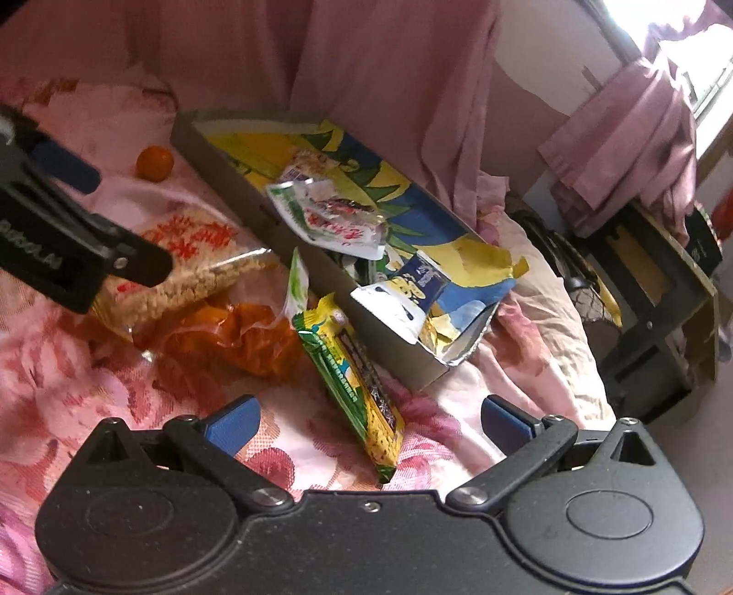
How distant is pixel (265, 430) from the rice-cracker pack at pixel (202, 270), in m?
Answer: Straight-line distance, the rice-cracker pack at pixel (202, 270) to pixel (265, 430): 0.091 metres.
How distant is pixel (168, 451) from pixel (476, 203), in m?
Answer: Straight-line distance, pixel (476, 203) to pixel (168, 451): 0.489 metres.
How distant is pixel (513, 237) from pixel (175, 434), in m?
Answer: Straight-line distance, pixel (175, 434) to pixel (513, 237): 0.476 metres.
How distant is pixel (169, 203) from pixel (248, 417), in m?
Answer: Straight-line distance, pixel (248, 417) to pixel (169, 203): 0.182 metres.
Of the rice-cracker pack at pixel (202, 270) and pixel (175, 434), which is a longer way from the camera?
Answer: Comparing how far the rice-cracker pack at pixel (202, 270) and pixel (175, 434) are from the camera, the farther is the rice-cracker pack at pixel (202, 270).
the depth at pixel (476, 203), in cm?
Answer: Pixel (476, 203) sits 46.8 centimetres from the camera.
